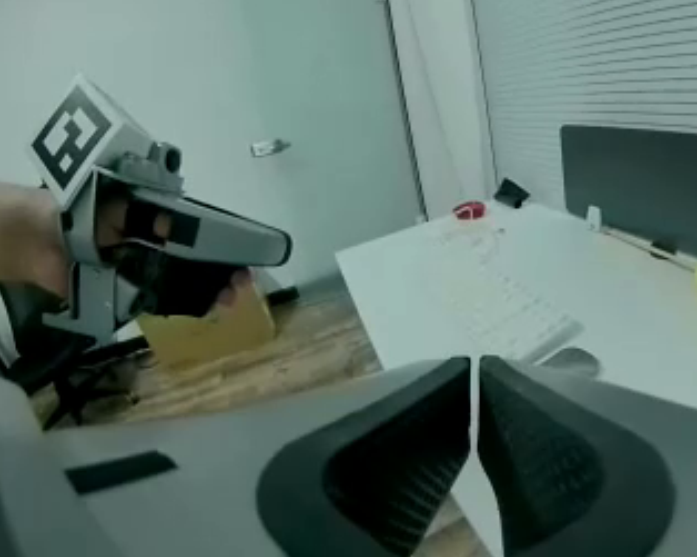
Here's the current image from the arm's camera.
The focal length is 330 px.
the camera and the point at x=260, y=174 more than 3.5 m apart?
(a) No
(b) Yes
Answer: (a) No
Which is nearest the camera out of the point at x=405, y=260 and the point at x=354, y=225?
(a) the point at x=405, y=260
(b) the point at x=354, y=225
Answer: (a) the point at x=405, y=260
Quick one: the point at x=491, y=23 nearer the lens than the point at x=345, y=129?
(a) Yes
(b) No
Answer: (a) Yes
